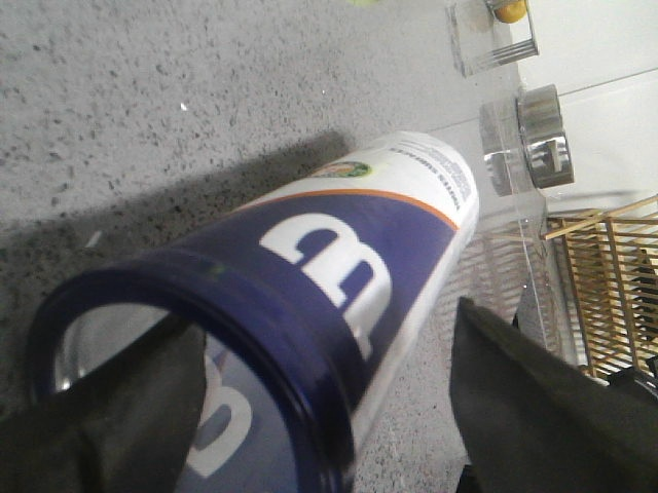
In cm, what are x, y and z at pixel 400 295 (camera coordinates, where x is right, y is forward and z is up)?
(1.8, 12.6, -1.8)

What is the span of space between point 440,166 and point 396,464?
18.5cm

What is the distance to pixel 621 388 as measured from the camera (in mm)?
359

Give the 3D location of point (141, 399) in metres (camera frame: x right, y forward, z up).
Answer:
(-0.030, 0.080, -0.028)

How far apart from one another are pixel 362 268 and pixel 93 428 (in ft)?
0.22

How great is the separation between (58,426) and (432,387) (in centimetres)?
32.8

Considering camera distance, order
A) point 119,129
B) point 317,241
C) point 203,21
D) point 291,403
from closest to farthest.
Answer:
point 291,403 → point 317,241 → point 119,129 → point 203,21

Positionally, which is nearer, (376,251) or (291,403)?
(291,403)

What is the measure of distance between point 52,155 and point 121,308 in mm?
46

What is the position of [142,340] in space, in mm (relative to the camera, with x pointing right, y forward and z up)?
(-32, 88, -20)

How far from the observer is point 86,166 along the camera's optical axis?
14.6 cm

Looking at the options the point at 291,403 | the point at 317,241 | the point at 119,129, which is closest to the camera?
the point at 291,403

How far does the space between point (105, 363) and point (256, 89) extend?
0.557ft

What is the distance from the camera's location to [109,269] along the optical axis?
94 millimetres

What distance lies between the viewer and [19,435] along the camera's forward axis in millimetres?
64

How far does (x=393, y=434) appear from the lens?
0.29 m

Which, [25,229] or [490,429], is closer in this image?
[490,429]

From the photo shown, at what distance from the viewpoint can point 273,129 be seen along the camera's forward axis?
237 millimetres

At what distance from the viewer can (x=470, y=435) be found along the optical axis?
0.325ft

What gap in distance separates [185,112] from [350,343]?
120mm

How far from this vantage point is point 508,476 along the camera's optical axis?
0.282 feet

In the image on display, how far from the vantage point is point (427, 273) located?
144mm
